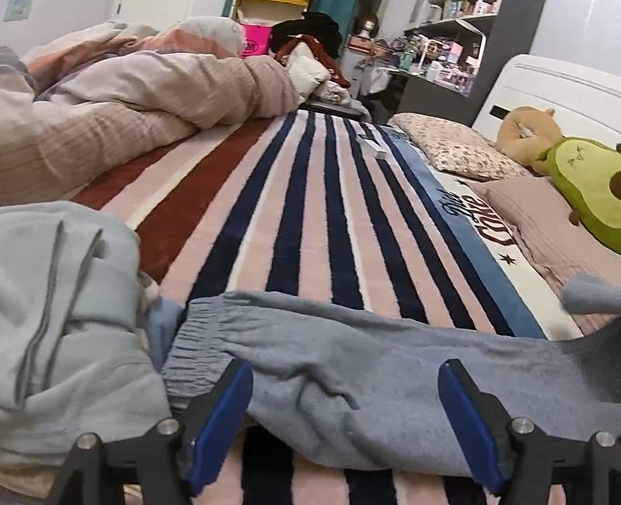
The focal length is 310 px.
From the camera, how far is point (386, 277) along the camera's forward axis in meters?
0.360

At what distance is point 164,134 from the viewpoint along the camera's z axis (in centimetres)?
55.7

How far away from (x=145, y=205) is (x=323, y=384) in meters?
0.347

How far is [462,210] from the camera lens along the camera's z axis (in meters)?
0.619

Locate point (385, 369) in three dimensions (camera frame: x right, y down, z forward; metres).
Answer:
(0.054, 0.085, 0.213)

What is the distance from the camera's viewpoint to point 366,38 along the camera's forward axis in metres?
2.358

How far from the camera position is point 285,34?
5.590 feet

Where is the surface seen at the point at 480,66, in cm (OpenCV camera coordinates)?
(79.9, -95.3, 118.0)

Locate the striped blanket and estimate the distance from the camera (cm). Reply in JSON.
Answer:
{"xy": [317, 223], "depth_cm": 44.0}

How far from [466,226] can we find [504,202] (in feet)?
0.602

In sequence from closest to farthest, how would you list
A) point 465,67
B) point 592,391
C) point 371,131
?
point 592,391, point 371,131, point 465,67

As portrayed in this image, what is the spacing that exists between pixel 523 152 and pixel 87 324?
1.171 meters

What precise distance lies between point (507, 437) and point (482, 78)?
167.0 centimetres

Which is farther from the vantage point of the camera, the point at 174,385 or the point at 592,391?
the point at 592,391

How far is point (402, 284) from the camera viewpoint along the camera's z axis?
0.355 meters

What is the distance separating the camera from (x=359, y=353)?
21.4 centimetres

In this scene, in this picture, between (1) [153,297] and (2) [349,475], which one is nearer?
(2) [349,475]

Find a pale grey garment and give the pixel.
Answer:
(27, 314)

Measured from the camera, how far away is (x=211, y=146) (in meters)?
0.636
